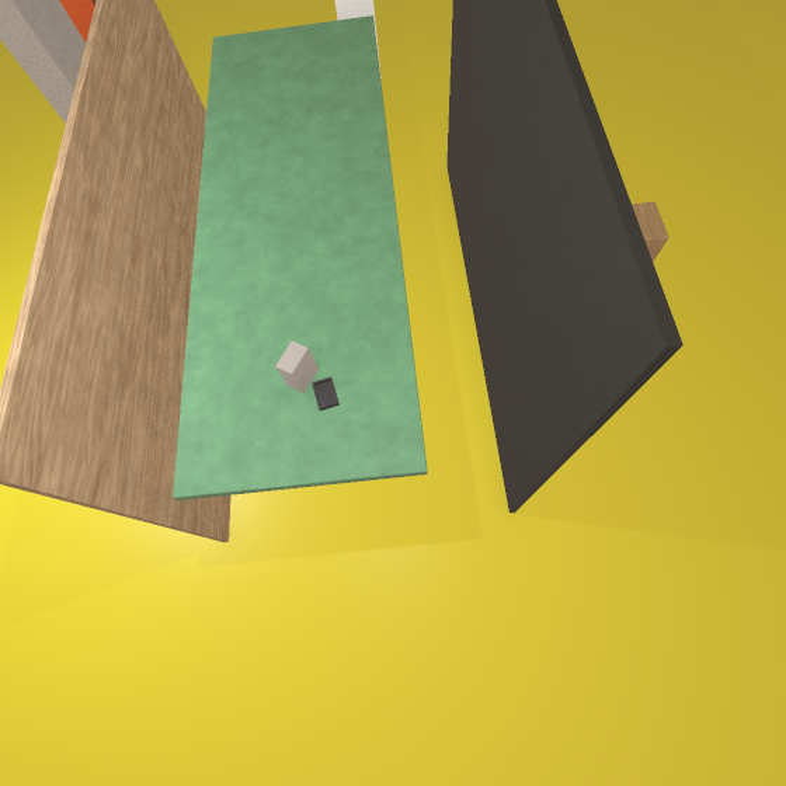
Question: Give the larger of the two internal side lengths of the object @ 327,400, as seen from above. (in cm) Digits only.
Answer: 6.1

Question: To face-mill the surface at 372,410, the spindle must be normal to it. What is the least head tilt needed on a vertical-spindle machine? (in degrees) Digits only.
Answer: 0

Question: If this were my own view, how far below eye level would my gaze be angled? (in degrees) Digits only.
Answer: 67

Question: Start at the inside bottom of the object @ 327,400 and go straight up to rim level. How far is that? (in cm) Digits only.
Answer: 1.0

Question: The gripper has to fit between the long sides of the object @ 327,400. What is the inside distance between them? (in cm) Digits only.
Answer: 3.9

